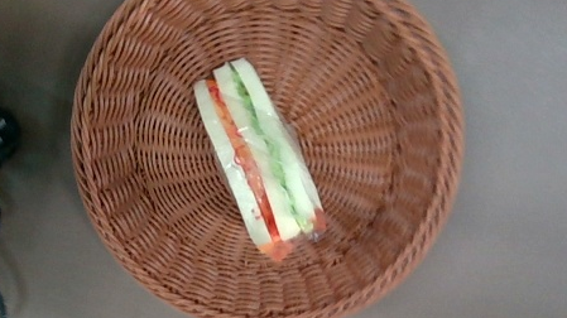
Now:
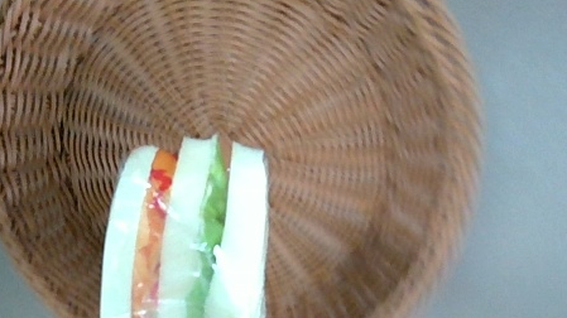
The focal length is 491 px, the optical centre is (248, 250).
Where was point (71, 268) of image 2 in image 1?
[160, 258]
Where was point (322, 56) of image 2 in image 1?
[331, 60]
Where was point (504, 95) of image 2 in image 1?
[479, 65]
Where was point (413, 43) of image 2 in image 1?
[398, 42]
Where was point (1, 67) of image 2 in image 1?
[91, 113]
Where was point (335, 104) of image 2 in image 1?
[346, 95]
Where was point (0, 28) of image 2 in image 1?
[89, 85]
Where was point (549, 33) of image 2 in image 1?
[507, 11]
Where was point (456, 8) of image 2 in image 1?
[430, 4]
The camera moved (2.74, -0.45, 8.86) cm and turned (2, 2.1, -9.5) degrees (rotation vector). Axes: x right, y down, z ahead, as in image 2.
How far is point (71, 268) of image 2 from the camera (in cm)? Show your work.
Same point in image 1: (160, 258)
Lens distortion: small
Without the rotation = (160, 258) rotated by (-2, -2.1, 9.5) degrees = (140, 259)
Parallax in x = 140 − 71 = 69 px
Pixels from centre = 140 − 248 = -108 px
Depth = (focal length × move right − pixels from centre × move ahead) ÷ parallax = (491 × 2.74 − (-108) × 8.86) ÷ 69 = (1345.34 − (-956.88)) ÷ 69 = 2302.22 ÷ 69 = 33.4 cm
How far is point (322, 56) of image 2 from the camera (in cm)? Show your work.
Same point in image 1: (331, 60)
Lens distortion: small
Without the rotation = (331, 60) rotated by (-2, -2.1, 9.5) degrees = (340, 95)
Parallax in y = 95 − 56 = 39 px
Pixels from centre = 95 − 250 = -155 px
Depth = (focal length × move down − pixels from centre × move ahead) ÷ parallax = (491 × (-0.45) − (-155) × 8.86) ÷ 39 = (-220.95 − (-1373.3)) ÷ 39 = 1152.35 ÷ 39 = 29.5 cm
